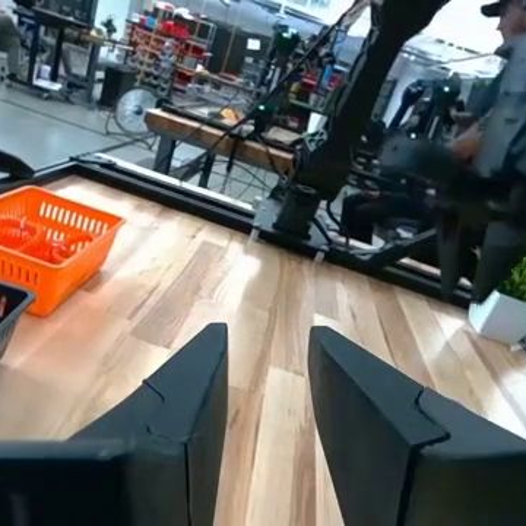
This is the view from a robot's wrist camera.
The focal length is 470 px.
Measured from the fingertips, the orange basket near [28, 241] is 41 centimetres away.
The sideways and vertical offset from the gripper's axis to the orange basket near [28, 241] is 21 centimetres left and 8 centimetres down.
